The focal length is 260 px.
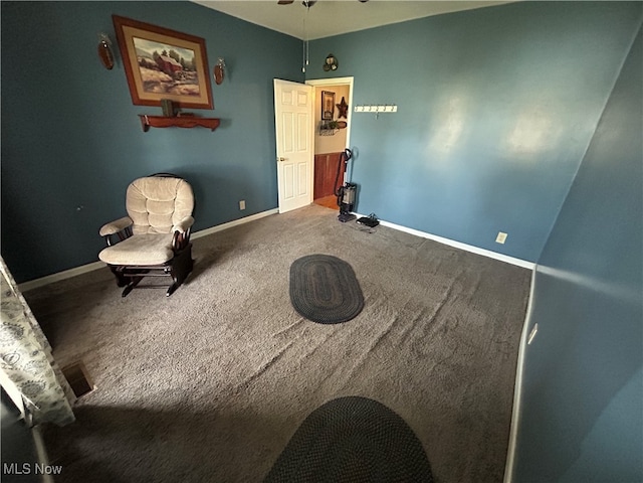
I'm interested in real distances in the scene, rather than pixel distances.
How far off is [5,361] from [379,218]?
3.72 meters

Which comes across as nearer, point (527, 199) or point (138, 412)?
point (138, 412)

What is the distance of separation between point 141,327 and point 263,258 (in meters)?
1.28

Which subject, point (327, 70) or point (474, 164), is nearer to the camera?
point (474, 164)

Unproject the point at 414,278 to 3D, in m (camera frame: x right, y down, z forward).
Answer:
(0.94, 0.37, 2.59)

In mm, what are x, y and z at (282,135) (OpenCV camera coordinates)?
(-583, -1596, 3852)

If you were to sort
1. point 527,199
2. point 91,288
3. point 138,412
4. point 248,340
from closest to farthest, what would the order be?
point 138,412 → point 248,340 → point 91,288 → point 527,199

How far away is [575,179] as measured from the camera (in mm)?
2305

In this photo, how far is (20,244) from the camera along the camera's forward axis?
214 centimetres

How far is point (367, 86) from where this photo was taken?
3.45 meters

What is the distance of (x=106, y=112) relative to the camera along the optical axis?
236 cm

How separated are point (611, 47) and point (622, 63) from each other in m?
0.16

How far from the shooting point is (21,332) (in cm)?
101

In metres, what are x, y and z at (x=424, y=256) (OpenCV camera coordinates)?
(1.23, 0.17, 3.04)

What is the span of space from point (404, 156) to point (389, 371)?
9.02 ft

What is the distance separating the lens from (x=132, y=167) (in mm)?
2625

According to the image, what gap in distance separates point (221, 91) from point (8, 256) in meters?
2.57

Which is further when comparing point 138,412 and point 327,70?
point 327,70

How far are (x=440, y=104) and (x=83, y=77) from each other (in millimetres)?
3514

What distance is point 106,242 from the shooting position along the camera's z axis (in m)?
2.36

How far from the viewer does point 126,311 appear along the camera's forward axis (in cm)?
203

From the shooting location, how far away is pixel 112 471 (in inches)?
44.0

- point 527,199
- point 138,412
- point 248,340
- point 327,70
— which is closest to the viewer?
point 138,412
